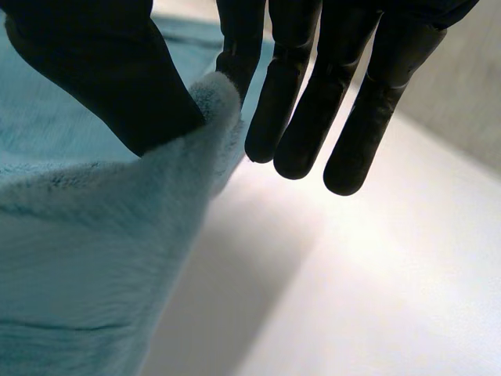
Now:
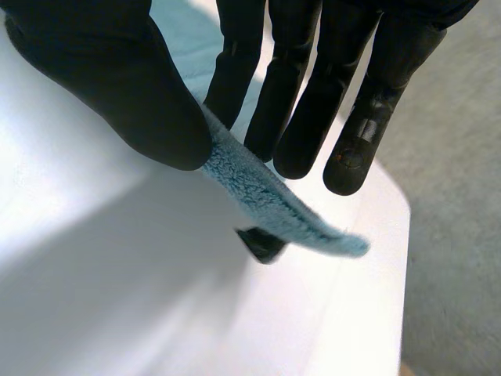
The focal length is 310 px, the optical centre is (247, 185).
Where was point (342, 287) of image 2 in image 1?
out of view
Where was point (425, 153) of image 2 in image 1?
out of view
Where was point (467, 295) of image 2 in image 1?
out of view
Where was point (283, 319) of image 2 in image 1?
out of view
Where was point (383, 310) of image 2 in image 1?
out of view
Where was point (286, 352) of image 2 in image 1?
out of view
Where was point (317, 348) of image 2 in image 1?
out of view
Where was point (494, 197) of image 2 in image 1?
out of view
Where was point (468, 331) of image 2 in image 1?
out of view
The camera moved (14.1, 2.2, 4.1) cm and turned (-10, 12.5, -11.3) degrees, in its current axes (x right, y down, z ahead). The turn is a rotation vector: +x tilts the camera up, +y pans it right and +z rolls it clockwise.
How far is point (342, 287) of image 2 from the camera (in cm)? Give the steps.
Same point in image 1: out of view, so can't triangulate
Estimated depth ≈ 36.0 cm
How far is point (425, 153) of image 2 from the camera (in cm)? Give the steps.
Same point in image 1: out of view, so can't triangulate
Estimated depth ≈ 63.1 cm
